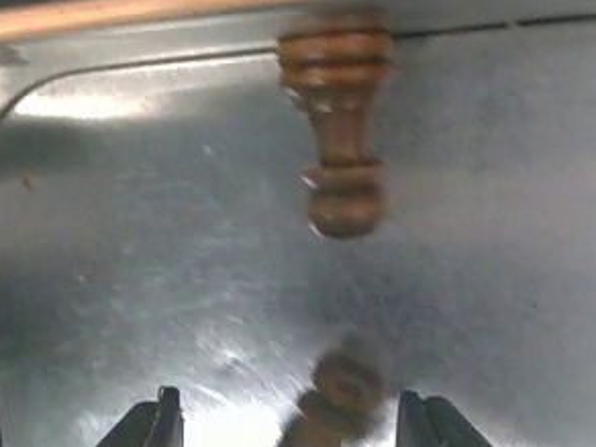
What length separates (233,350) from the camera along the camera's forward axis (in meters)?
0.125

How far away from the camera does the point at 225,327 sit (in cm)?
12.4

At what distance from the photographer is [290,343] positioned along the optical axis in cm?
12.3

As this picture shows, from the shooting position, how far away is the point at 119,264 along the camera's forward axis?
0.125 meters

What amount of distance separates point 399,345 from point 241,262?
0.087 feet

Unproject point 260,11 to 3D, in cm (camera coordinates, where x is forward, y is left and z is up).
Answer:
(7.2, 0.4, 2.0)

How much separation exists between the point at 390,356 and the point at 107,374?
0.147 ft

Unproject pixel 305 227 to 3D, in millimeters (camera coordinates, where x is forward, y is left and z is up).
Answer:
(120, -1, 0)

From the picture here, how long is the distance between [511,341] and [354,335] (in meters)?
0.023

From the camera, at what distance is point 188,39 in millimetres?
103

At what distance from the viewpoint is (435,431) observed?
3.22 inches

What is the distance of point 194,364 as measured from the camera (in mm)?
126

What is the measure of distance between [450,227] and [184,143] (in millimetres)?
41

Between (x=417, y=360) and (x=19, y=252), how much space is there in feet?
0.212

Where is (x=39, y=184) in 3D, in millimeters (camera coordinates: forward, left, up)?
(126, 41, 6)

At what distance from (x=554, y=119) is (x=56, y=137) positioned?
0.075 meters

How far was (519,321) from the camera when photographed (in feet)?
0.384

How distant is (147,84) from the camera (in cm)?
12.1
